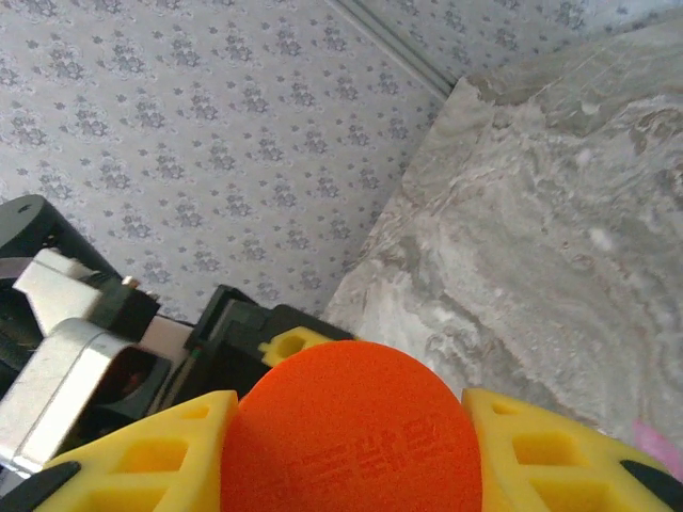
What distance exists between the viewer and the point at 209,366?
178 mm

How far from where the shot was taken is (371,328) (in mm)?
630

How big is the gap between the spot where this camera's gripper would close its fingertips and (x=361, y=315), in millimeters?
583

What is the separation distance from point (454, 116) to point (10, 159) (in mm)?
709

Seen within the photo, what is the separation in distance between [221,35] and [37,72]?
27.7 cm

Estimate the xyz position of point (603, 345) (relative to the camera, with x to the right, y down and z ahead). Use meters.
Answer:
(0.213, 0.073, 0.338)

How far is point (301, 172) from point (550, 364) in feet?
1.81

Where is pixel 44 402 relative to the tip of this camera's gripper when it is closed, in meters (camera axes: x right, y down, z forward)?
(-0.086, 0.006, 0.024)

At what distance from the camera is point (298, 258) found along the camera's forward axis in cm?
81.4

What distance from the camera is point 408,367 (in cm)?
8.5

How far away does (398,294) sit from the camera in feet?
2.01

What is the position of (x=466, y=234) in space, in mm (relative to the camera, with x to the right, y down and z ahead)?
(163, -29, 549)

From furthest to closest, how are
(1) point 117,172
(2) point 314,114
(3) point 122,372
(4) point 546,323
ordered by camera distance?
1. (2) point 314,114
2. (1) point 117,172
3. (4) point 546,323
4. (3) point 122,372

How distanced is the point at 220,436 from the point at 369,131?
0.79m

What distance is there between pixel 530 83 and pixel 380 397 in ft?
2.06

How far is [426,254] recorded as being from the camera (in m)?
0.60

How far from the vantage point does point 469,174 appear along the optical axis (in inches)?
23.89

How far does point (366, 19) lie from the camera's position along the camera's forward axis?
2.443ft

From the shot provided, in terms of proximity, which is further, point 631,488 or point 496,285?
point 496,285

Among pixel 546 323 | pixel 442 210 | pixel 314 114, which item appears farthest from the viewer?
pixel 314 114

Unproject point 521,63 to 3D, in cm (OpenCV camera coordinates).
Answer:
(27.1, -29.4, 62.8)

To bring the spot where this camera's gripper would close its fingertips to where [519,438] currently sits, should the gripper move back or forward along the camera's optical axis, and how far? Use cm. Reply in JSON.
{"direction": "back", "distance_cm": 2.1}

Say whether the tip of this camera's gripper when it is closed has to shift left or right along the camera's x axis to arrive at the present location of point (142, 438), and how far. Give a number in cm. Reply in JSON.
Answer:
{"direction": "left", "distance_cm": 3.6}

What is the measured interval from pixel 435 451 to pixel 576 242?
39.2 centimetres

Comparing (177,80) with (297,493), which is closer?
(297,493)

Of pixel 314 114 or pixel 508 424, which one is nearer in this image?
pixel 508 424

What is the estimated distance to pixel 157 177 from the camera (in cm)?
69.7
